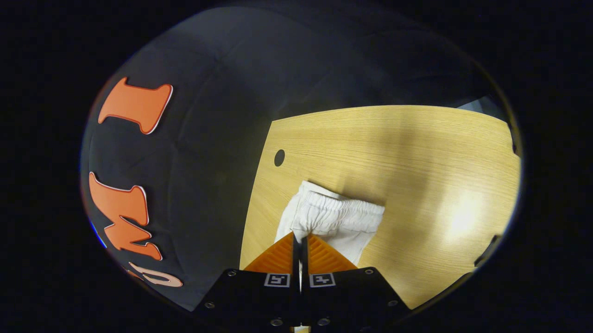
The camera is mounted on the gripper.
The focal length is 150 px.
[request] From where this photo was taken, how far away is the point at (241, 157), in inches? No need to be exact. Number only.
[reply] 19
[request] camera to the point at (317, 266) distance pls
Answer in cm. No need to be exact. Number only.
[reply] 8
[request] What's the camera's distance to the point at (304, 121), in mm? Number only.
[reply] 383
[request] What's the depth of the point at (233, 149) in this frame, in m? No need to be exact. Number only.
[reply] 0.47
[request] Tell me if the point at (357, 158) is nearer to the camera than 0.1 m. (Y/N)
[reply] N
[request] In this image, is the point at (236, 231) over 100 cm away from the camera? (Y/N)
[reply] N
